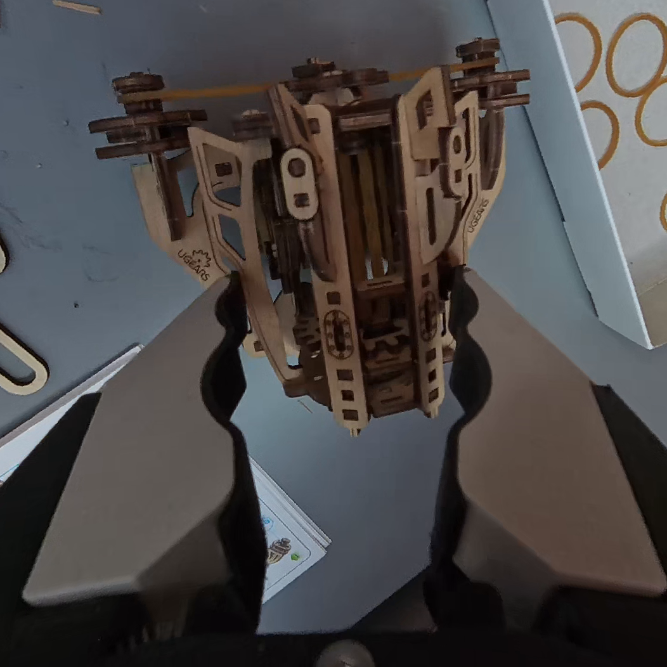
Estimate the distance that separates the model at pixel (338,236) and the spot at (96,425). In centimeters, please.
roughly 6.4 centimeters
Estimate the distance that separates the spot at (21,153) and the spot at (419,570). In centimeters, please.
roughly 26.9 centimeters
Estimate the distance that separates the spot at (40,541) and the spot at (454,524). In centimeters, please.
roughly 5.6 centimeters
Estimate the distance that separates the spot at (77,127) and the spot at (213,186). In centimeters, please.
roughly 6.4 centimeters
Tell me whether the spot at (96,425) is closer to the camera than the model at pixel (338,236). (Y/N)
Y
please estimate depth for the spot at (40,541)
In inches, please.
Roughly 2.7 inches from the viewpoint.
